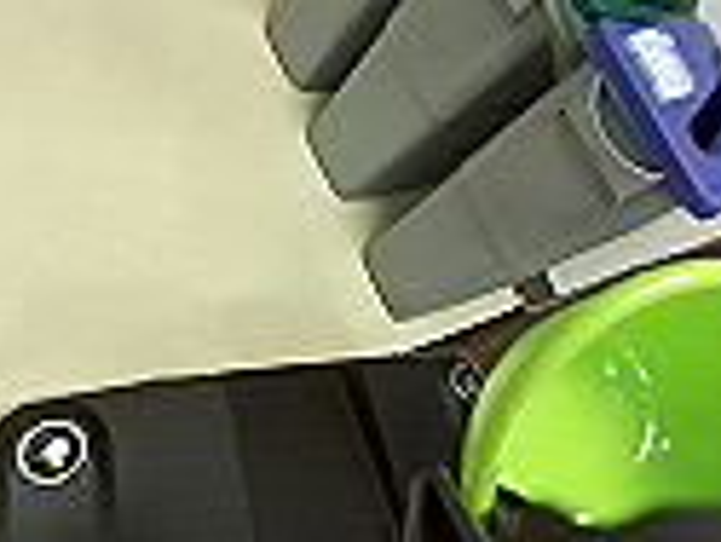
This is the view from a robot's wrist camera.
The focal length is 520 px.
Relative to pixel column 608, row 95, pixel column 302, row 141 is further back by 52.9 cm.
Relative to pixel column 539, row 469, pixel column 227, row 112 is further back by 94.5 cm.
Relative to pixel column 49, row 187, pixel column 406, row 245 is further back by 20.9 cm.
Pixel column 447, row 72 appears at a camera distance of 89.0 cm.
